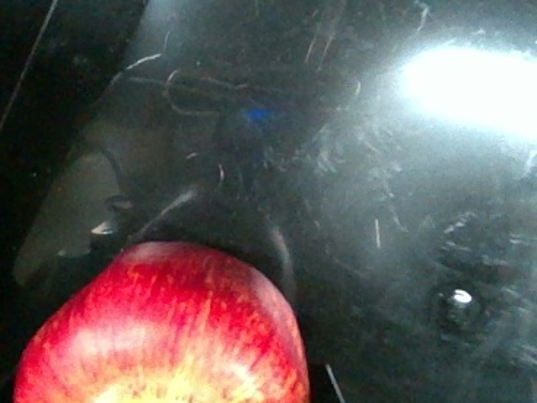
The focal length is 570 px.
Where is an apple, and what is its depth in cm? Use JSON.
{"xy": [162, 390], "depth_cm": 11.3}
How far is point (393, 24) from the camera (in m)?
0.158
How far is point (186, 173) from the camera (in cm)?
17.3
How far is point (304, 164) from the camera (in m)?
0.168
